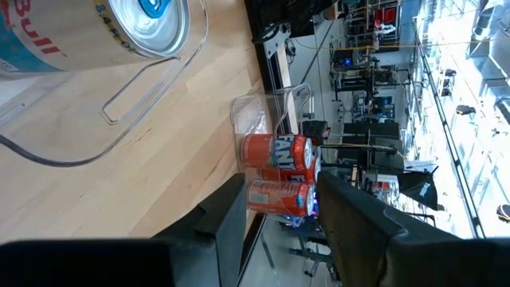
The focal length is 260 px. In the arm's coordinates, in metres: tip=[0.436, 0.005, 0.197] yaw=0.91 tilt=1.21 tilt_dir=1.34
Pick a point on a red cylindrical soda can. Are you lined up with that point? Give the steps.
Red cylindrical soda can: at (305, 175)
Where the gripper would land, going straight down: (9, 172)
Offset right in the image ~ 0.375 m
Offset up in the image ~ -0.026 m
Image right, in the arm's axes = (cos(yaw), sin(yaw)) = (cos(0.91), sin(0.91)) = (0.614, 0.790)
Image up, in the arm's axes = (-sin(yaw), cos(yaw)) = (-0.790, 0.614)
Move = offset right * image right + offset up * image up = 0.375 * (0.614, 0.790) + (-0.026) * (-0.790, 0.614) = (0.251, 0.280) m
New position = tip + move = (0.436, 0.005) + (0.251, 0.280) = (0.687, 0.285) m
Length of the move = sqrt(0.251**2 + 0.280**2) = 0.376 m
Lined up (within 0.02 m)? 0.376 >= 0.02, so no
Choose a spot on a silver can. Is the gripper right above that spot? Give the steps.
Silver can: at (64, 35)
Where the gripper would land, going straight down: (9, 172)
Offset right in the image ~ -0.028 m, after correcting for the viewing angle (in raw pixels, the point is right of the landing spot)
Offset up in the image ~ 0.071 m
Image right, in the arm's axes = (cos(yaw), sin(yaw)) = (cos(0.91), sin(0.91)) = (0.614, 0.790)
Image up, in the arm's axes = (-sin(yaw), cos(yaw)) = (-0.790, 0.614)
Move = offset right * image right + offset up * image up = -0.028 * (0.614, 0.790) + 0.071 * (-0.790, 0.614) = (-0.073, 0.021) m
New position = tip + move = (0.436, 0.005) + (-0.073, 0.021) = (0.363, 0.026) m
Length of the move = sqrt((-0.073)**2 + 0.021**2) = 0.076 m
Lined up (within 0.02 m)? 0.076 >= 0.02, so no
